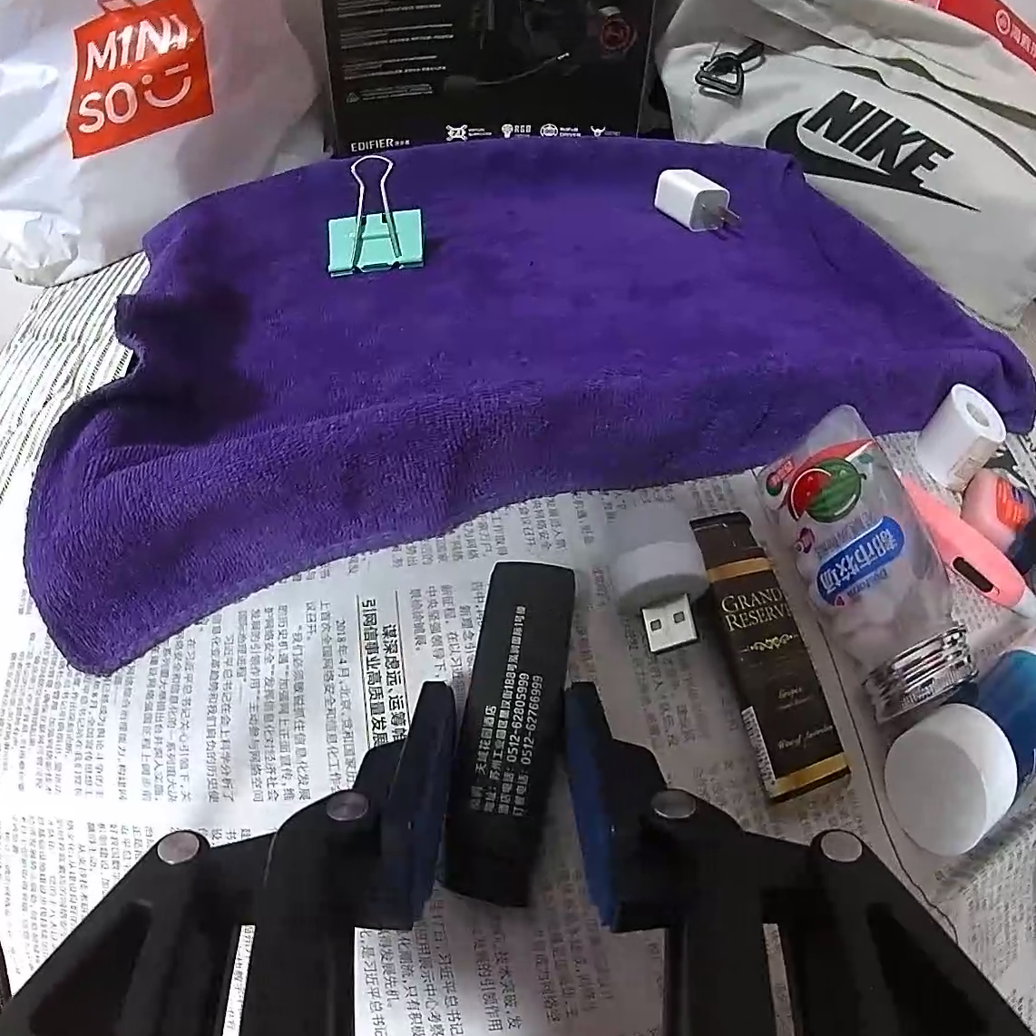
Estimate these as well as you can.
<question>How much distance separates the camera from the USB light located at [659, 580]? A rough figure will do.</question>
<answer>12 cm from the camera.</answer>
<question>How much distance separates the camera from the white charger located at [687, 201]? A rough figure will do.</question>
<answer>23 cm from the camera.</answer>
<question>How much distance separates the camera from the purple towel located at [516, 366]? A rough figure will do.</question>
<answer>18 cm from the camera.</answer>
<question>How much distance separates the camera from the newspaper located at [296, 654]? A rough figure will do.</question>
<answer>13 cm from the camera.</answer>
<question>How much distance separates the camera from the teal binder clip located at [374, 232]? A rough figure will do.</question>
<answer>20 cm from the camera.</answer>
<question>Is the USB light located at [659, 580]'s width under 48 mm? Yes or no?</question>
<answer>yes</answer>
